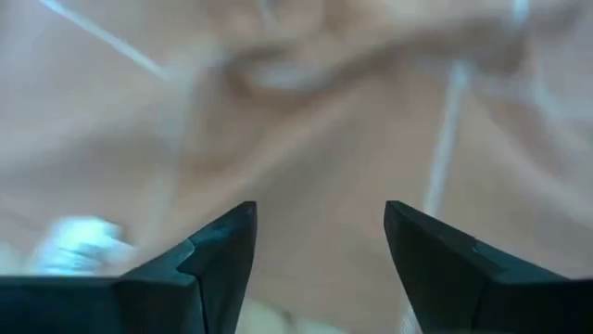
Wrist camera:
* **range to the cloth at (320, 108) from gripper tips:** 92 millimetres
